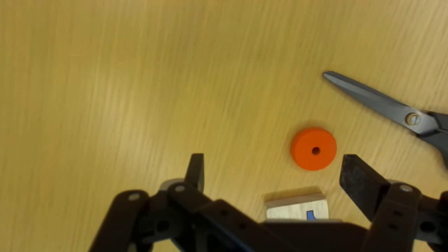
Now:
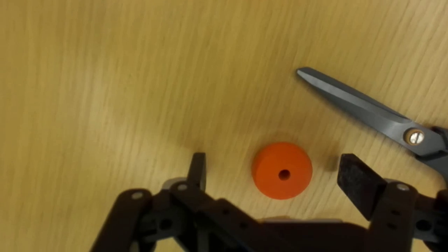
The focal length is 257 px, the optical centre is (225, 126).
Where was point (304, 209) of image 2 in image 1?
[331, 181]
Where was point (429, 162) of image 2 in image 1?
[427, 139]
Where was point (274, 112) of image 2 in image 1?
[306, 104]
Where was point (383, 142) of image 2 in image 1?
[390, 126]
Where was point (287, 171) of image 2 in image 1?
[318, 148]
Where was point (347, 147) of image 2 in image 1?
[362, 130]
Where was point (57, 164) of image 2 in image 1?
[147, 149]
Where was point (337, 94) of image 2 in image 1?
[354, 89]
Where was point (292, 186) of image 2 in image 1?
[322, 160]
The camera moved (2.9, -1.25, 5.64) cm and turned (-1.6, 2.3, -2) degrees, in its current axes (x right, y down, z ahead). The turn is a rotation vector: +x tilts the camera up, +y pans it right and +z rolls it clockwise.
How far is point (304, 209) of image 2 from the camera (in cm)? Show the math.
In image 1: (331, 181)
Lens distortion: small
With the camera's turn undone = (331, 181) rotated by (1.6, -2.3, 2) degrees = (317, 176)
Parallax in y = 176 - 209 = -33 px
Pixels from centre = 176 - 126 = 50 px
Depth = (focal length × move down - pixels from centre × move ahead) / parallax = (257 × (-1.25) - 50 × 5.64) / (-33) = (-321.25 - 282) / (-33) = -603.25 / (-33) = 18.3 cm
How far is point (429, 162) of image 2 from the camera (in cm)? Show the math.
In image 1: (427, 139)
Lens distortion: small
With the camera's turn undone = (427, 139) rotated by (1.6, -2.3, 2) degrees = (410, 138)
Parallax in y = 138 - 162 = -24 px
Pixels from centre = 138 - 126 = 12 px
Depth = (focal length × move down - pixels from centre × move ahead) / parallax = (257 × (-1.25) - 12 × 5.64) / (-24) = (-321.25 - 67.68) / (-24) = -388.93 / (-24) = 16.2 cm
